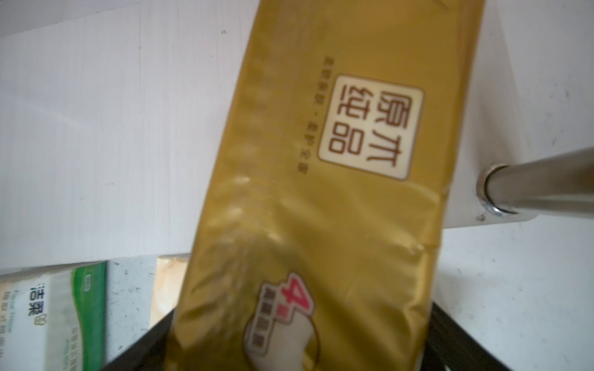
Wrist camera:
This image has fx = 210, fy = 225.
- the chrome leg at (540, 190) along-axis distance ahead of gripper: 2.5 cm
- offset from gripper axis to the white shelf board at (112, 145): 15.5 cm left, then 3.7 cm up
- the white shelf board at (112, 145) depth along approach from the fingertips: 10.1 cm
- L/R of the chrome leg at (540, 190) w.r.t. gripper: right
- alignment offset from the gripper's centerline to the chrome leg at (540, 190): 11.3 cm right, then 4.1 cm up
